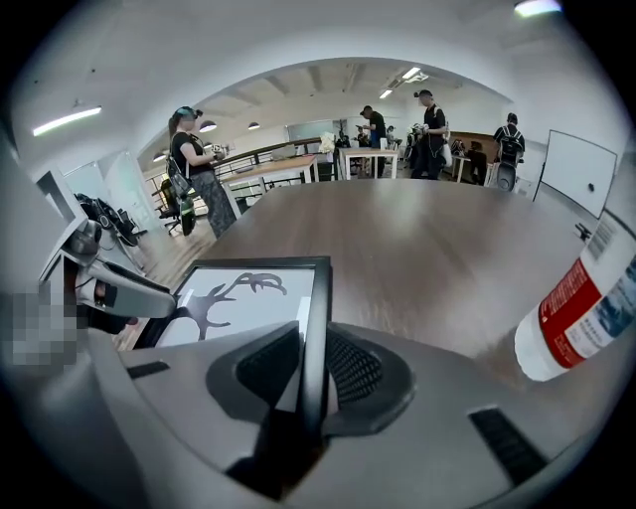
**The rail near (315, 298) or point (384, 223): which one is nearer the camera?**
The rail near (315, 298)

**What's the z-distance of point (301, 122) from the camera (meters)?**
3.94 meters

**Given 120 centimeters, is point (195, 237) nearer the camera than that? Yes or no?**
No

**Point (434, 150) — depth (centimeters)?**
189 centimeters

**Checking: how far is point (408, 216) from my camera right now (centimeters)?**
23 centimeters

